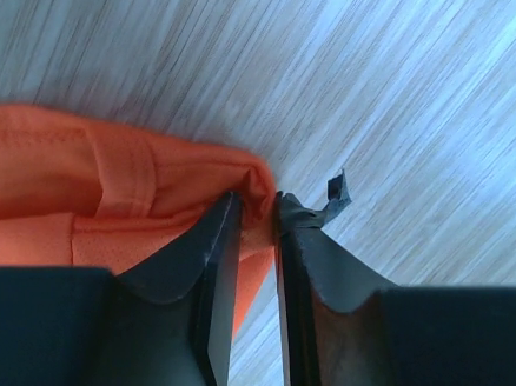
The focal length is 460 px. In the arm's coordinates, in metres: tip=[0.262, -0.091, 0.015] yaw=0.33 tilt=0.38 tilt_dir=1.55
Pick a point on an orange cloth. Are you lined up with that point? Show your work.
Orange cloth: at (5, 185)
Going straight down, the gripper lands at: (255, 202)
Offset right in the image ≈ -0.073 m
Offset up in the image ≈ 0.015 m
Image right, in the arm's axes = (cos(yaw), sin(yaw)) = (cos(0.33), sin(0.33)) = (0.946, 0.324)
Image up, in the arm's axes = (-sin(yaw), cos(yaw)) = (-0.324, 0.946)
Move = offset right * image right + offset up * image up = -0.073 * (0.946, 0.324) + 0.015 * (-0.324, 0.946) = (-0.074, -0.009) m
New position = tip + move = (0.262, -0.091) + (-0.074, -0.009) = (0.188, -0.100) m
Distance to move = sqrt((-0.074)^2 + (-0.009)^2) = 0.075 m
Lined up (within 0.02 m)? 0.075 >= 0.02, so no
